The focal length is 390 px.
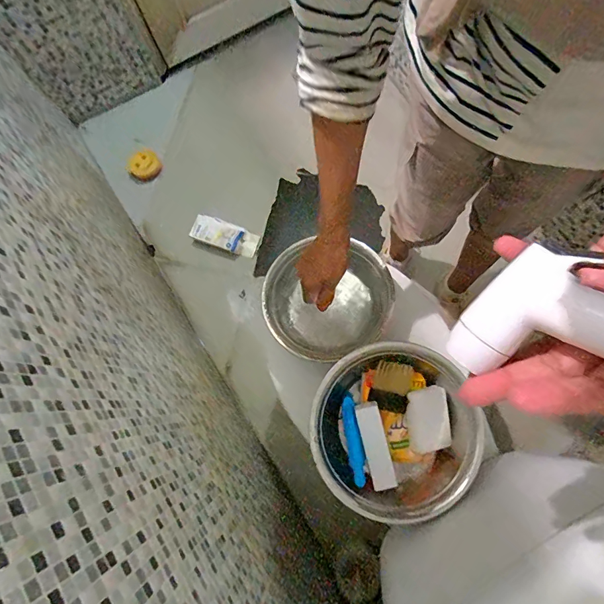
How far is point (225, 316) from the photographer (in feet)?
4.091

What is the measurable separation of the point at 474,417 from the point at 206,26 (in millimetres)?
1485

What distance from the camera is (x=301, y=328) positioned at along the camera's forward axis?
72.8 centimetres

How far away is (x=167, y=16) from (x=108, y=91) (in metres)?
0.306

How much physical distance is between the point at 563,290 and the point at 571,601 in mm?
369

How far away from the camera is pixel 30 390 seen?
0.401 meters

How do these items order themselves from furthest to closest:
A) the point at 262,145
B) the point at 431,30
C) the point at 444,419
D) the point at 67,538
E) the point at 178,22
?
the point at 262,145 → the point at 178,22 → the point at 444,419 → the point at 431,30 → the point at 67,538

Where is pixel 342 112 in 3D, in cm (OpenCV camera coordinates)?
(4.5, -19.9, 41.4)

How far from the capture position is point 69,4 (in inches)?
42.61

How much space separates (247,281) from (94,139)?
727 millimetres

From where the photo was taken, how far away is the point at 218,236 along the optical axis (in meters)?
1.277

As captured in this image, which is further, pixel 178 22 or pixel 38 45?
pixel 178 22

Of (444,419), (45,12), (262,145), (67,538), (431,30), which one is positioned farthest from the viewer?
(262,145)

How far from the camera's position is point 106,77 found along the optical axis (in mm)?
1309

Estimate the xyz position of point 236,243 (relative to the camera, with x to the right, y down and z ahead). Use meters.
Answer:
(-0.202, -0.185, 1.282)

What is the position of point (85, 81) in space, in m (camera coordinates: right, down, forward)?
(-0.664, -0.686, 1.290)

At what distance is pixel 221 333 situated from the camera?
1.233 meters

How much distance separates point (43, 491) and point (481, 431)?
56.3 cm

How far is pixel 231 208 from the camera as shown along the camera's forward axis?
59.41 inches

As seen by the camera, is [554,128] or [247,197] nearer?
[554,128]

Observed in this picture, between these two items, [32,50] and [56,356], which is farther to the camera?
[32,50]

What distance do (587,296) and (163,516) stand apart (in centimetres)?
49.3

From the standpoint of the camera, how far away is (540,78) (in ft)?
1.276
